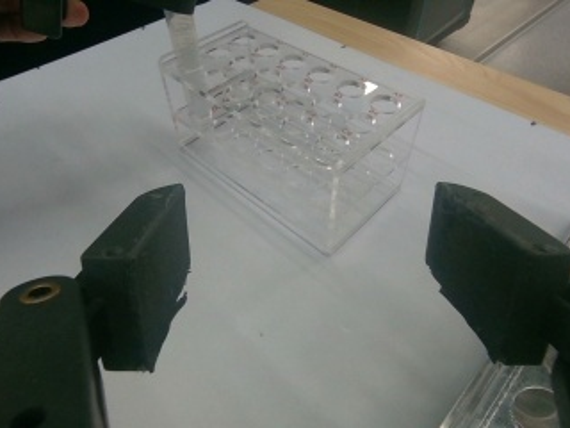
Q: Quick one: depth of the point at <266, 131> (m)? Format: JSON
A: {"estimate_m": 0.213}
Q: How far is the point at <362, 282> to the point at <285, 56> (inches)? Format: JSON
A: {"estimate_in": 6.2}
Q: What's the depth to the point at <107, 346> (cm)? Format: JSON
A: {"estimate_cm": 7.4}
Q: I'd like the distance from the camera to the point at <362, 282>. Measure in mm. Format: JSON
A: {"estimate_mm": 227}
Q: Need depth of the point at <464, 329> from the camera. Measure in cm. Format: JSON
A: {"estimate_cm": 20.8}
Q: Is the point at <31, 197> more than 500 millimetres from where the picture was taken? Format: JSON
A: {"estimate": false}
